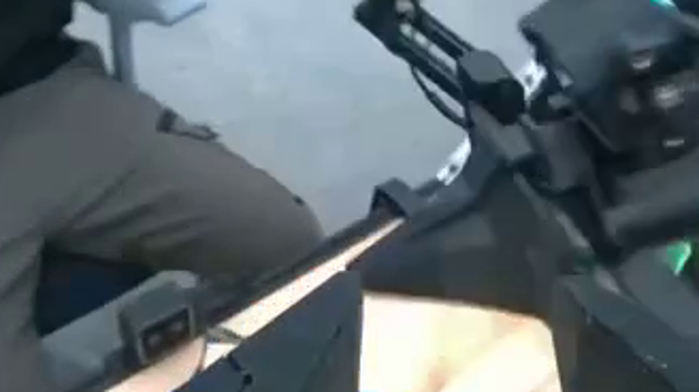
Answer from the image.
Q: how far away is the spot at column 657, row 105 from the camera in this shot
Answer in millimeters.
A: Approx. 219 mm.
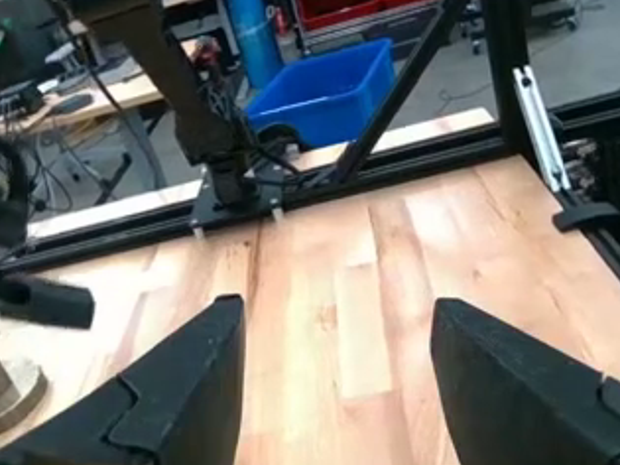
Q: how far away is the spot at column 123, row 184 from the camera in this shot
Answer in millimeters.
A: Approx. 3312 mm.
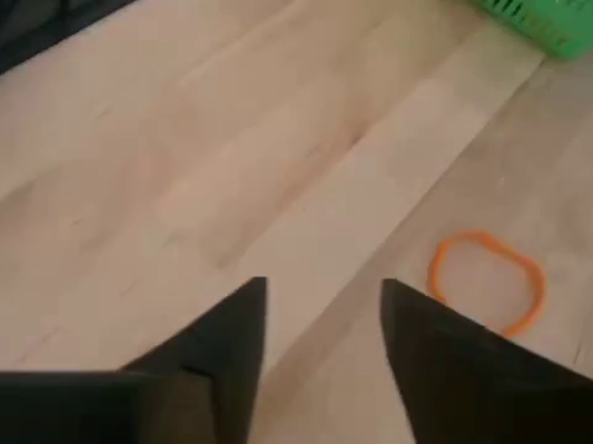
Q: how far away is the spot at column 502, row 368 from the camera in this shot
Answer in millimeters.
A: Approx. 61 mm.
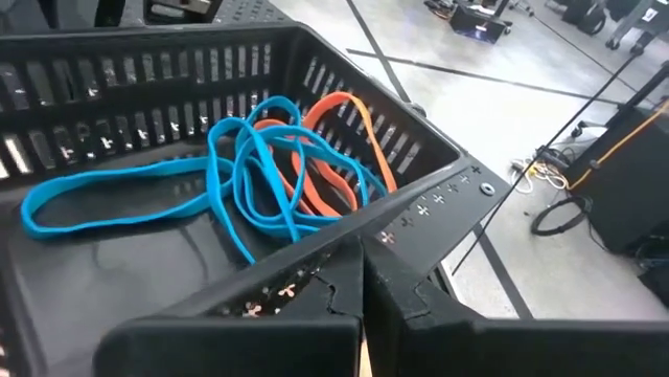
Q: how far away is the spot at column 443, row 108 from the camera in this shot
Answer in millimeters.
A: Approx. 2484 mm.
